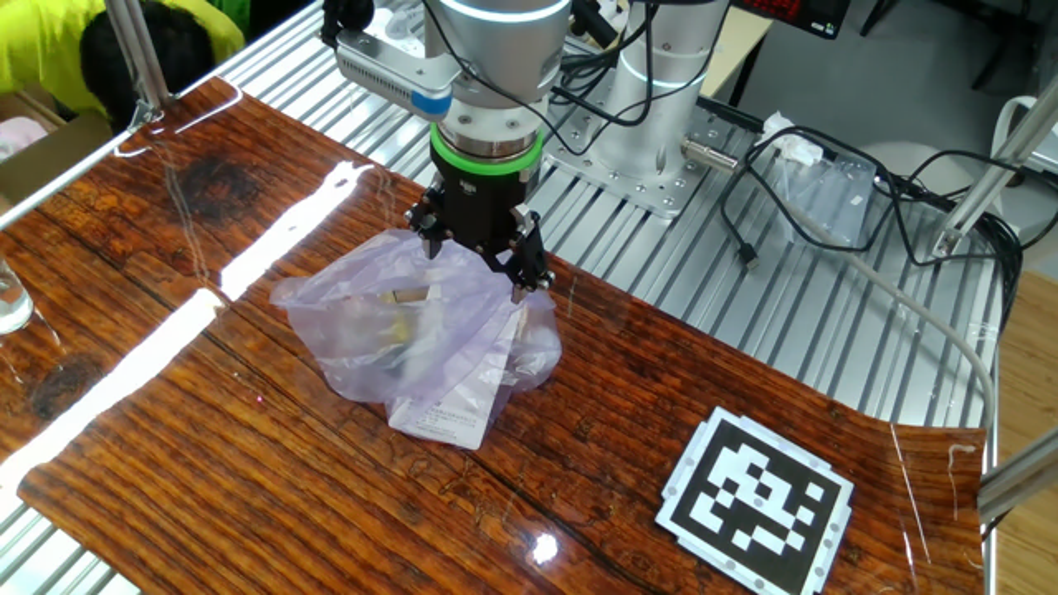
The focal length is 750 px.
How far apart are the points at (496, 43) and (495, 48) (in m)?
0.004
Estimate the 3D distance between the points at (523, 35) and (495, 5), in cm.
3.5
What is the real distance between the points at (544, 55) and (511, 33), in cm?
2.8
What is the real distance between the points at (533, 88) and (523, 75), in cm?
1.7
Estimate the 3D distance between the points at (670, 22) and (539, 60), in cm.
51.9
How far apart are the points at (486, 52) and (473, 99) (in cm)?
4.1
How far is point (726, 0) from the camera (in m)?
0.932
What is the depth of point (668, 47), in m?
0.970
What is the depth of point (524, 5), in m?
0.454
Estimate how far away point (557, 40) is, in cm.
49.5
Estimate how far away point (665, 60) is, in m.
0.986
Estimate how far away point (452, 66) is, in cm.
49.9
